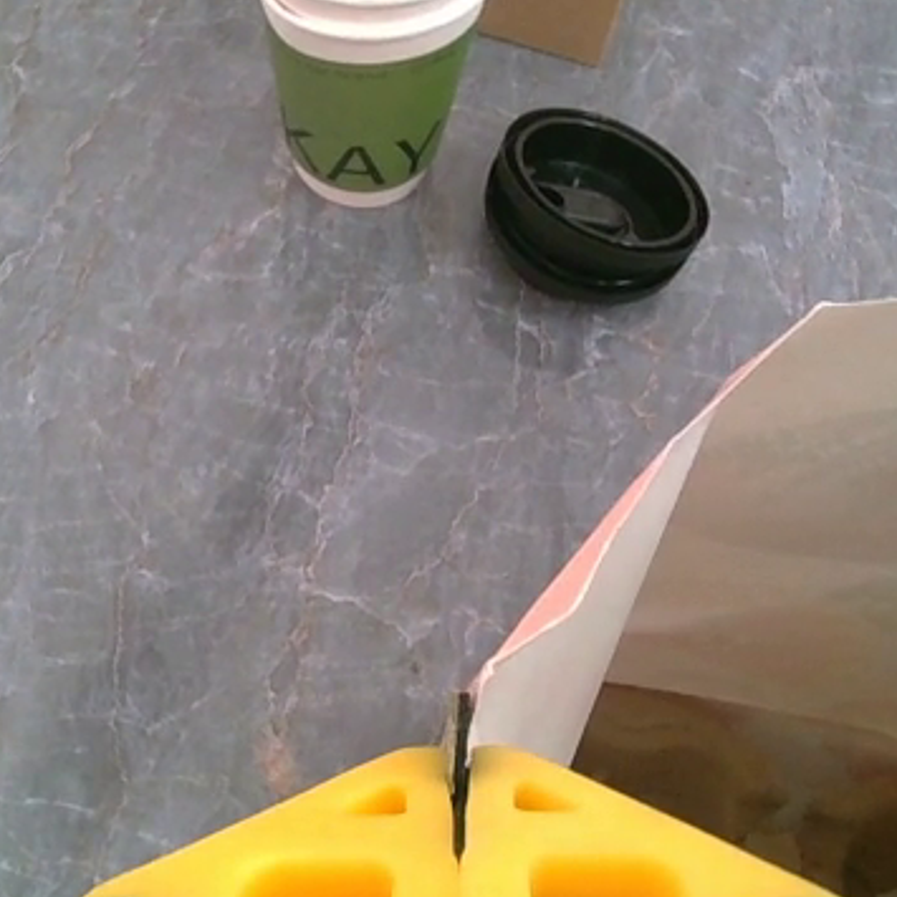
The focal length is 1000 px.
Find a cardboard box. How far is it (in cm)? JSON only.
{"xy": [554, 1], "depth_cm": 44.8}
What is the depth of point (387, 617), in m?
0.356
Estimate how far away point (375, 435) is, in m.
0.384
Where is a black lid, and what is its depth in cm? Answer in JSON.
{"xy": [635, 208], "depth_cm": 42.2}
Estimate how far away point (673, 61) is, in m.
0.484
